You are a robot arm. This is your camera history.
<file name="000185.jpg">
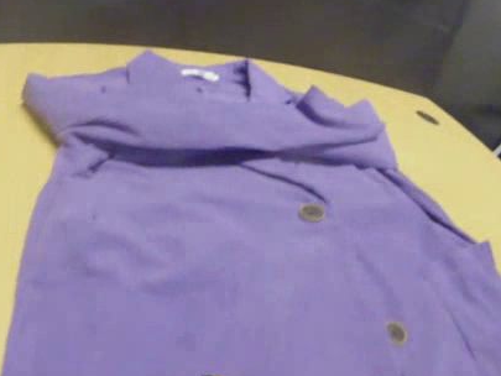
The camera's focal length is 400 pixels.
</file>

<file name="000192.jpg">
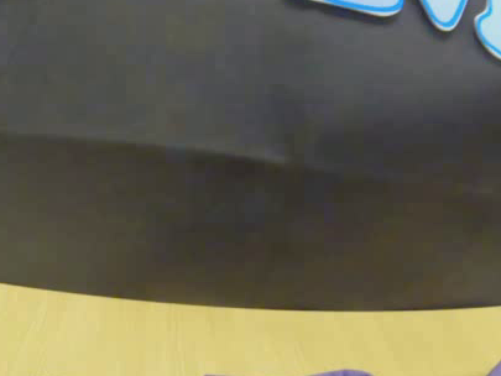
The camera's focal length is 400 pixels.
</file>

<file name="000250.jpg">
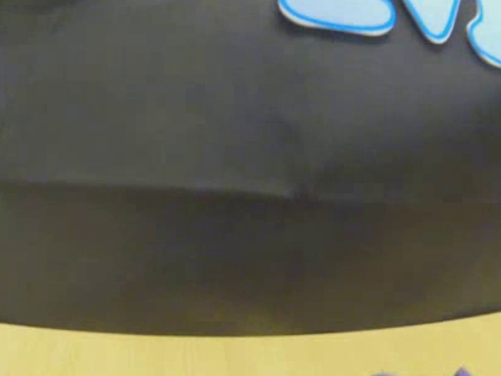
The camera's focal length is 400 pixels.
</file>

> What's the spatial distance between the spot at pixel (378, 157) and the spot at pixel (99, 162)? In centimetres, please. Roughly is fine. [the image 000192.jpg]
approx 30 cm
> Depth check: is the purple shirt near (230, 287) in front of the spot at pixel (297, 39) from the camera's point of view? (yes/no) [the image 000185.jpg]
yes
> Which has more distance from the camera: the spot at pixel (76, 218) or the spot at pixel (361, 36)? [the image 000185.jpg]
The more distant is the spot at pixel (361, 36).
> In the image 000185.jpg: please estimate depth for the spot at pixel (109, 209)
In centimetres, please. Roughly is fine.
Maybe 28 cm.
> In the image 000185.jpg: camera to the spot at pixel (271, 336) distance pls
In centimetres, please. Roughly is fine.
It's about 24 cm away.
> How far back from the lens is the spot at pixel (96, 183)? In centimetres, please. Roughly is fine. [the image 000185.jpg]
Around 30 cm.
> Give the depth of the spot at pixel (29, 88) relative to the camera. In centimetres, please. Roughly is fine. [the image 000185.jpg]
Its depth is about 37 cm.
